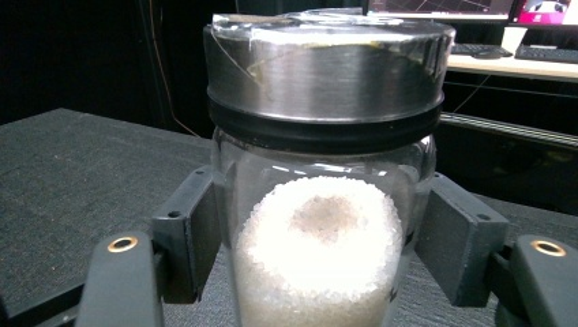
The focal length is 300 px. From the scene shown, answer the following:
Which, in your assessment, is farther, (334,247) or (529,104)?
(529,104)

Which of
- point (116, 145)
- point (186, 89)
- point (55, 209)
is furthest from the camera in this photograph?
point (186, 89)

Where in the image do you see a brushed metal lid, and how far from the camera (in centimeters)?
(327, 68), 5.5 centimeters

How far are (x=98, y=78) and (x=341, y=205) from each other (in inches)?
48.04

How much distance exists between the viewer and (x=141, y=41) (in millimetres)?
1125

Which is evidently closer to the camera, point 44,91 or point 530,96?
point 44,91

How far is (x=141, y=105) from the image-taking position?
120.6cm

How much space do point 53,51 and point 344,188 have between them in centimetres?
116.3

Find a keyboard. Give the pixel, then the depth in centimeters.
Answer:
(521, 52), 119.8 centimeters

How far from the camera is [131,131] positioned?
310 millimetres

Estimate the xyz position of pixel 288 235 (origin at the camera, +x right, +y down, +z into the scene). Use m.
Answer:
(0.000, 0.017, 0.070)

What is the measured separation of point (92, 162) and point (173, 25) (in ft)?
3.635

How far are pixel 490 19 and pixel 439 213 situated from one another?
5.367 feet

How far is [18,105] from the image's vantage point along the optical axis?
0.847m

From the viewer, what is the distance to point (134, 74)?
115.3 centimetres

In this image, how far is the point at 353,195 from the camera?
0.219 feet

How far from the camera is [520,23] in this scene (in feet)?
4.180

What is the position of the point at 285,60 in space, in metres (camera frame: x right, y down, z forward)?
(-0.001, -0.019, 0.055)

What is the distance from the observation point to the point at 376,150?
0.062 meters
